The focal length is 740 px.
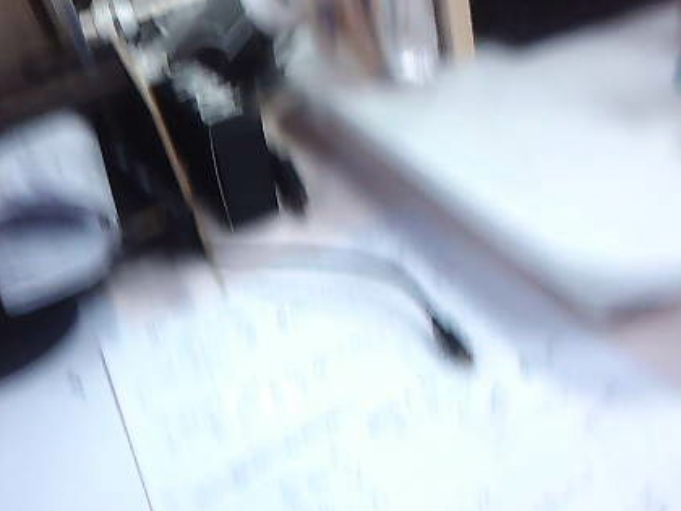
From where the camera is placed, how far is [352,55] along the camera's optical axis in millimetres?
510

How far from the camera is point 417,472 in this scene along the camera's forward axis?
0.310 meters

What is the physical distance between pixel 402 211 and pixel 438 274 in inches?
3.07

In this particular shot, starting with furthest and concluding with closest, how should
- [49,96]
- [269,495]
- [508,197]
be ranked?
[49,96] → [508,197] → [269,495]

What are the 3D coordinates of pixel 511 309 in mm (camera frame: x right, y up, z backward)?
(87, -27, -384)

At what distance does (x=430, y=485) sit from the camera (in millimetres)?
303

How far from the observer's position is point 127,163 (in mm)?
496

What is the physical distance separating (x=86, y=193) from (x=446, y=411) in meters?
0.223

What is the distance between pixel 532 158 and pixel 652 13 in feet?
0.665

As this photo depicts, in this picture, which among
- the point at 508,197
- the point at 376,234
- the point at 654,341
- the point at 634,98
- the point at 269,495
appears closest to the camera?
the point at 269,495

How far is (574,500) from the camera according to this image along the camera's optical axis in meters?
0.285

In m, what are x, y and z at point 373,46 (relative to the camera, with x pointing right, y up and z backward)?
(0.022, 0.142, -0.502)

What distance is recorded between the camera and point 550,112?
433 millimetres

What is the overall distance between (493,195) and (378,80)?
18.5 centimetres

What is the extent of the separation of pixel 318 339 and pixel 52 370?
0.160 meters

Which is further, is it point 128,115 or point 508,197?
point 128,115

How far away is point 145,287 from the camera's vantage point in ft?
1.563

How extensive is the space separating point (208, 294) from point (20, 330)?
113 mm

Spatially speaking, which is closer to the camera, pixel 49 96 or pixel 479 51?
pixel 49 96

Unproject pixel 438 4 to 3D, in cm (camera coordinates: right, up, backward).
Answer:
(6.6, 17.1, -50.9)

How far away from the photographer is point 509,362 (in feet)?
1.157

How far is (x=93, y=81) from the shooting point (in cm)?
50.8

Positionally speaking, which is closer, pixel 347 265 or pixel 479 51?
pixel 347 265
